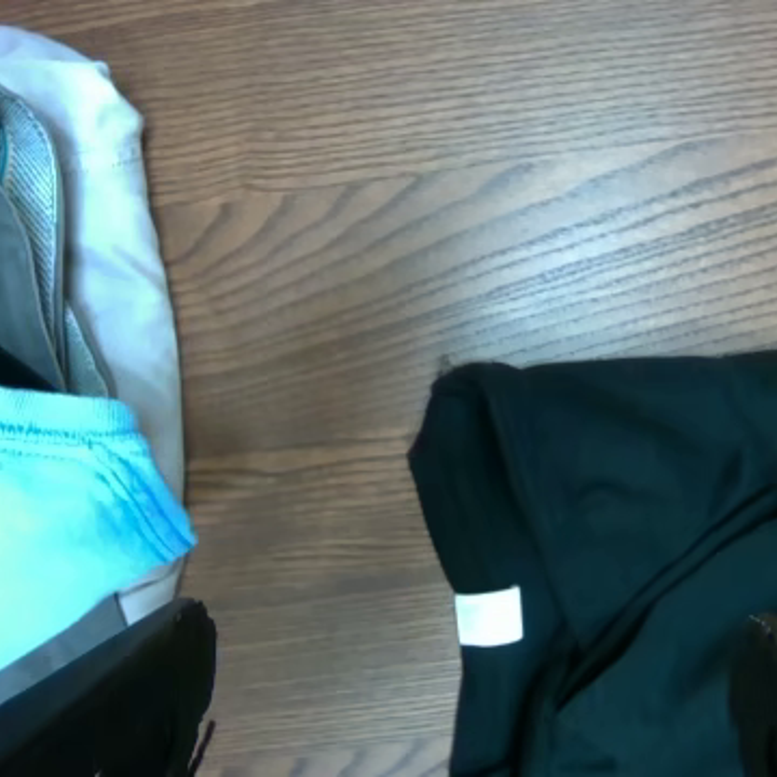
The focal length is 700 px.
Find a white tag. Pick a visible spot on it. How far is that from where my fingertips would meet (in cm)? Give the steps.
Where the fingertips would meet: pixel (469, 638), depth ≈ 9.5 cm
White tag: pixel (486, 611), depth ≈ 34.1 cm
Ahead = object depth - fingertip depth = 34.1 - 9.5 = 24.6 cm
Right of the fingertips ≈ 0.6 cm
Down from the fingertips ≈ 7.4 cm
Distance = √(ahead² + right² + down²) = √(24.6² + 0.6² + 7.4²) = 25.7 cm
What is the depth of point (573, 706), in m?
0.34
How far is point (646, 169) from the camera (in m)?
0.34
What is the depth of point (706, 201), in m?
0.34
